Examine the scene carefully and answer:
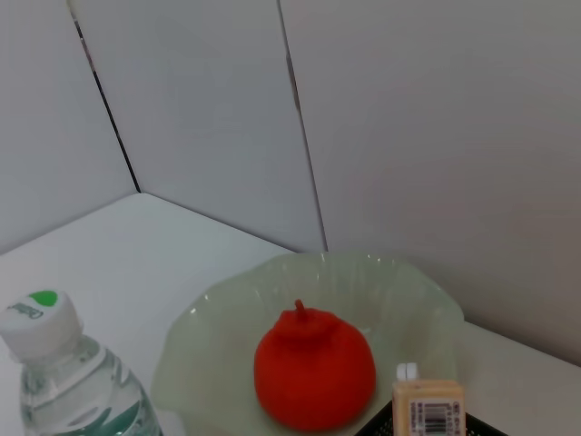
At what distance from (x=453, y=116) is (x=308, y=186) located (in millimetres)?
186

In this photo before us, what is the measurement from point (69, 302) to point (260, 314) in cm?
22.2

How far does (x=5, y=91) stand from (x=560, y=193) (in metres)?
0.650

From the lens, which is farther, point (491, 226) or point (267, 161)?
point (267, 161)

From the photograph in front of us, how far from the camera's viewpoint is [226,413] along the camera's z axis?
1.310 feet

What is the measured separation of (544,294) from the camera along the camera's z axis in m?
0.388

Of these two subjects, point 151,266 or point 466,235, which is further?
point 151,266

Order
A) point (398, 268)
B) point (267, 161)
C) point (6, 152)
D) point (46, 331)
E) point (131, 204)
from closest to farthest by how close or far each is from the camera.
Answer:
point (46, 331) < point (398, 268) < point (267, 161) < point (6, 152) < point (131, 204)

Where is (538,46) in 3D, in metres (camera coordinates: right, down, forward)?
(0.136, -0.097, 0.311)

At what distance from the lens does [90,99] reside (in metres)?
0.762

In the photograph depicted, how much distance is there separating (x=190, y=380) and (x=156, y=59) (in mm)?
381

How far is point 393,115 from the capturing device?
410mm

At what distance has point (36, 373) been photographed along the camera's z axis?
0.254 m

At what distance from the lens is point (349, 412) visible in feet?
1.201

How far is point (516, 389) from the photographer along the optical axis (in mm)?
381

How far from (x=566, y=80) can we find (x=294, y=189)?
287 mm

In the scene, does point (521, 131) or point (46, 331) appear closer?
point (46, 331)

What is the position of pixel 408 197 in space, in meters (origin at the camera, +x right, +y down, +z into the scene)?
(0.090, -0.017, 0.438)

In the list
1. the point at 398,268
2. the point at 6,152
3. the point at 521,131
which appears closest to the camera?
the point at 521,131

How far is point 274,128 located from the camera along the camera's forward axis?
1.719 feet

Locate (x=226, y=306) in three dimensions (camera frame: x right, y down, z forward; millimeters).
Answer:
(-58, 72, 454)

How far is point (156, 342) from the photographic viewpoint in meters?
0.504

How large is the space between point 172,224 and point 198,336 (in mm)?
311
